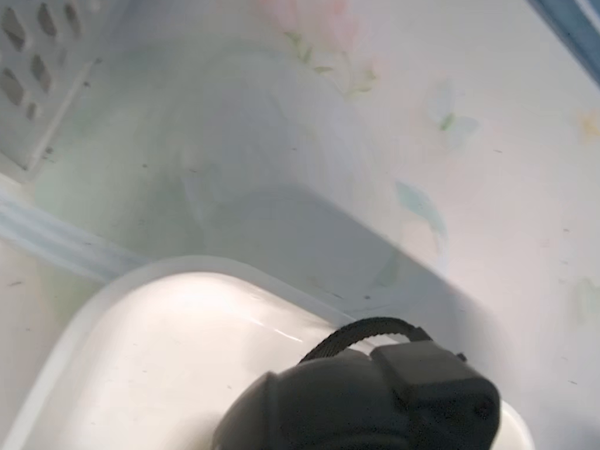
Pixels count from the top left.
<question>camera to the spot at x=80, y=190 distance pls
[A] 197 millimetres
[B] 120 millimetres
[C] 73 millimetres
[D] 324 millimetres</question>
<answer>A</answer>
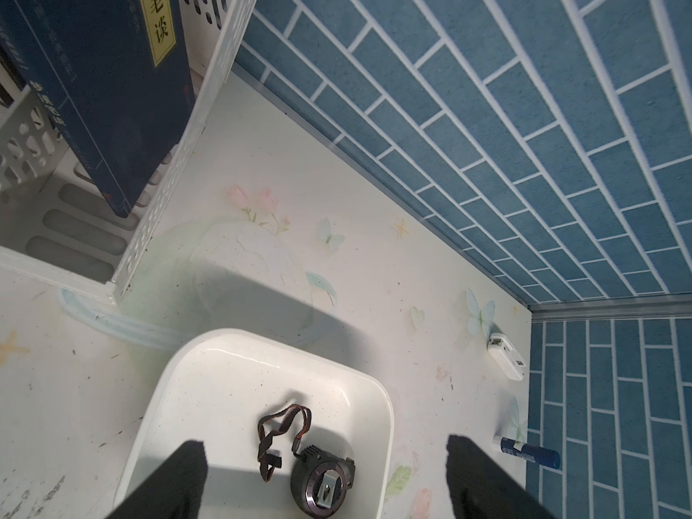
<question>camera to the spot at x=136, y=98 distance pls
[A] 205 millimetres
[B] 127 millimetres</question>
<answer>A</answer>
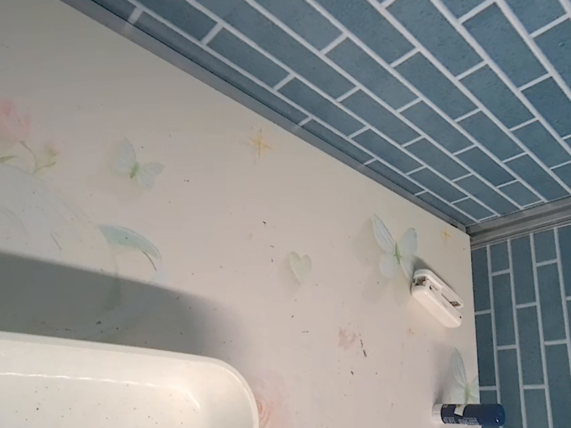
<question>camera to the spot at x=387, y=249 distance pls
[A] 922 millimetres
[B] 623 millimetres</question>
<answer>B</answer>
